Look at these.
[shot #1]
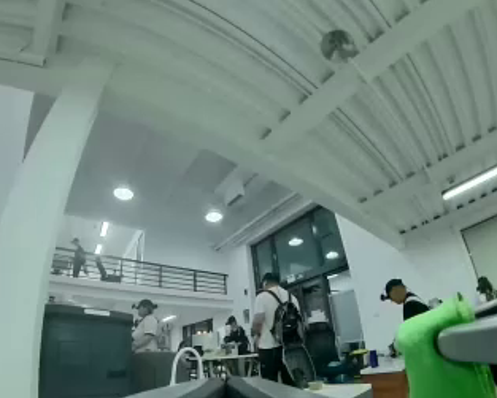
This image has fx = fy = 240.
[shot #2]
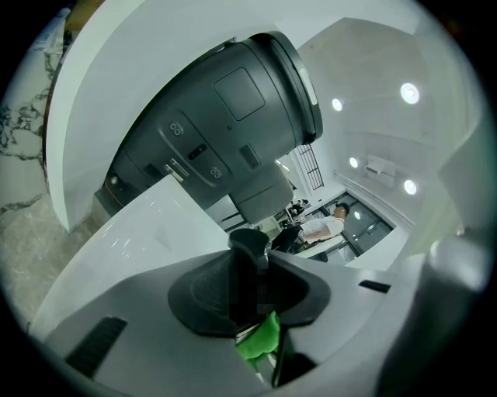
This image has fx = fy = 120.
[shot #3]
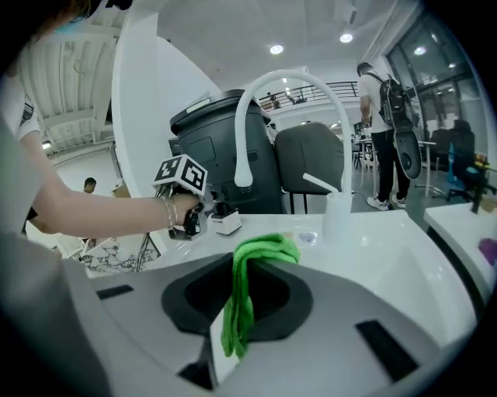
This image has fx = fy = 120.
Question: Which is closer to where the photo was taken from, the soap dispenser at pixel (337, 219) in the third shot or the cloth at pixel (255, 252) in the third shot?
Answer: The cloth.

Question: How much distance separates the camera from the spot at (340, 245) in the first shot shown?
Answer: 560 centimeters.

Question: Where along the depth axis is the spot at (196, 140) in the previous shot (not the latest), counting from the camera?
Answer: 38 centimeters.

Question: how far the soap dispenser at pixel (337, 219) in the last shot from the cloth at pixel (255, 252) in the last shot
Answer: 23 centimeters.

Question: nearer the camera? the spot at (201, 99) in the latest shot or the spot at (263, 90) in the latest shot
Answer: The spot at (201, 99) in the latest shot.

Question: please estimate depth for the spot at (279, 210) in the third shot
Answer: 65 centimeters.

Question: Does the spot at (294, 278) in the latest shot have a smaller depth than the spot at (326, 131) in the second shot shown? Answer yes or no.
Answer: Yes.

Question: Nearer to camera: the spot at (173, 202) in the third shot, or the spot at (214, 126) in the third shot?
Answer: The spot at (173, 202) in the third shot.

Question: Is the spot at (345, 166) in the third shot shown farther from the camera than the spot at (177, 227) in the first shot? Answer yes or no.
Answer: No.

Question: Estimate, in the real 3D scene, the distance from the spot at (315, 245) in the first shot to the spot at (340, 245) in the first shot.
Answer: 73 centimeters.

